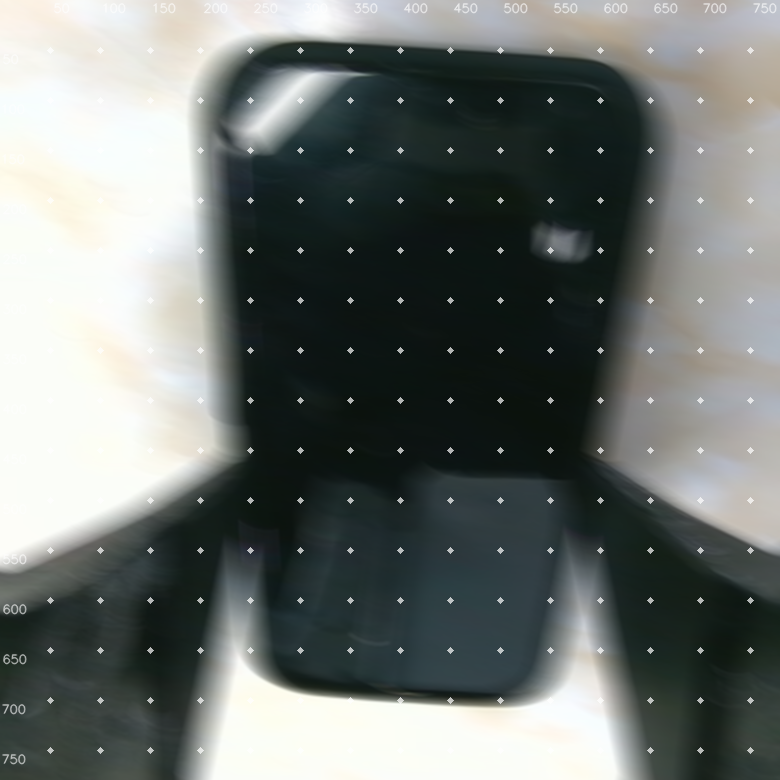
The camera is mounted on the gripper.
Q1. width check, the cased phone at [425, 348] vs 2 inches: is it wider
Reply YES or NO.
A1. YES

